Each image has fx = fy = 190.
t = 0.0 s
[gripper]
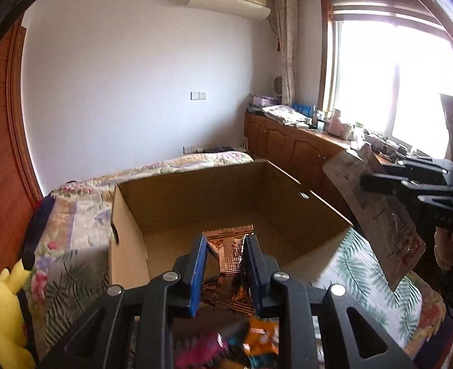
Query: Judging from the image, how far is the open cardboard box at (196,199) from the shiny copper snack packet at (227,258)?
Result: About 25.7 cm apart.
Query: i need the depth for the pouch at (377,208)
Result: 13.5 cm or so.
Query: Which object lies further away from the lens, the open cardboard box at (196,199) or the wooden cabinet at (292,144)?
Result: It's the wooden cabinet.
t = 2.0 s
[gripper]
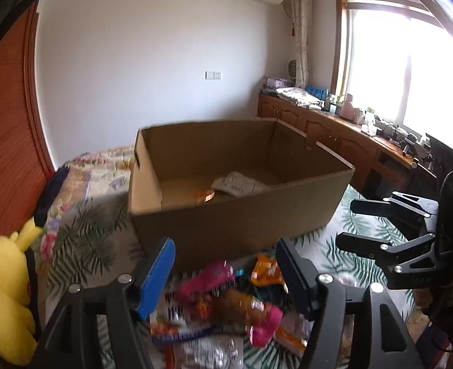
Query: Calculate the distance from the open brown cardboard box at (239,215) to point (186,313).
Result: Roughly 12.5 cm.
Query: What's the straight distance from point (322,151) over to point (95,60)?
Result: I'd say 198.7 cm.
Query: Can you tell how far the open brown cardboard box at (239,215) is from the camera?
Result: Approximately 18.7 cm.
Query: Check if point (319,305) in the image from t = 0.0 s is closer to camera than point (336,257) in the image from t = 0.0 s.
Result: Yes
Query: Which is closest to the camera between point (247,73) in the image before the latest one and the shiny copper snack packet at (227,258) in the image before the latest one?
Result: The shiny copper snack packet at (227,258) in the image before the latest one is nearer.
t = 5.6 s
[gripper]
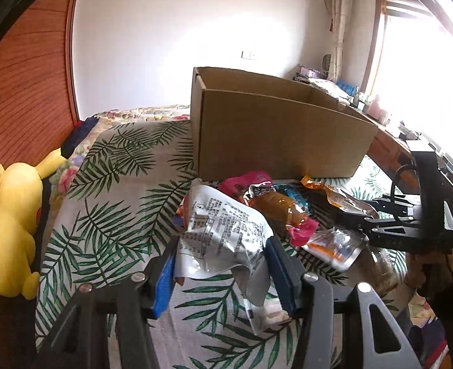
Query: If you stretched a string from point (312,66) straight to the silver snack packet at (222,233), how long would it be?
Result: Estimated: 256.6 cm.
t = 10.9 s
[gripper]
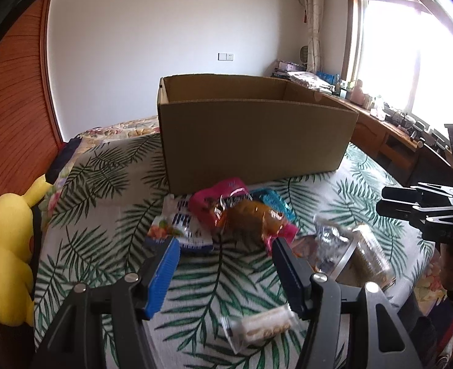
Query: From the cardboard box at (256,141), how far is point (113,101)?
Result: ~197.6 cm
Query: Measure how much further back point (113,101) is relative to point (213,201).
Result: The gap is 136.8 cm.
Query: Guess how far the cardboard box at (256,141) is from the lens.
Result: Around 21.8 cm.
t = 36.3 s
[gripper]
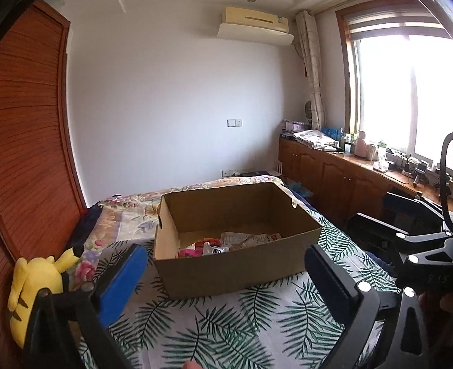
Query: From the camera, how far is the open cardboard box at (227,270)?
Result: Looks like 29.2 cm.
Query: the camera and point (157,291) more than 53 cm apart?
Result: No
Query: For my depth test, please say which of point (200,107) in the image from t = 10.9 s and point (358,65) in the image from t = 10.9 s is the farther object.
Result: My answer is point (358,65) in the image from t = 10.9 s.
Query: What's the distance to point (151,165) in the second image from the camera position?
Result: 34.2 cm, roughly.
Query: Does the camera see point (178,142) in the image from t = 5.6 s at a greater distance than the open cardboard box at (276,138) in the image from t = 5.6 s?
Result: Yes
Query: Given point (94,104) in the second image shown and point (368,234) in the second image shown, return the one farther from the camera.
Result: The farther one is point (94,104) in the second image shown.
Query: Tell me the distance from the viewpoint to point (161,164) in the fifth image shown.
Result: I'd estimate 202.4 cm.
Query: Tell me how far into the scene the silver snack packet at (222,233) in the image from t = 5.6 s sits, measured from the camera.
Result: 9.9 cm.
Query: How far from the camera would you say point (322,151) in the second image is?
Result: Looks like 30.1 cm.
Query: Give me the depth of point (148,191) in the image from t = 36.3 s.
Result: The camera is 208.5 cm from point (148,191) in the image from t = 36.3 s.
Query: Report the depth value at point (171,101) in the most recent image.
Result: Roughly 180.6 cm from the viewpoint.
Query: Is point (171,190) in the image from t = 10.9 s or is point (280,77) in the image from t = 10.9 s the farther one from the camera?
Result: Looks like point (280,77) in the image from t = 10.9 s.
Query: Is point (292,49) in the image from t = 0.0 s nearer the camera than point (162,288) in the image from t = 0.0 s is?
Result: No
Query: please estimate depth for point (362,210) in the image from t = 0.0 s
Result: It's about 14.5 cm away.
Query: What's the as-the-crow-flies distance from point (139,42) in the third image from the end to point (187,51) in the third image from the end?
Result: They're about 51.3 cm apart.
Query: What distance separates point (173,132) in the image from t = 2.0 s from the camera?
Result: Roughly 34.3 cm.
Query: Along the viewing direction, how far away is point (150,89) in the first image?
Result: I'd estimate 155.2 cm.
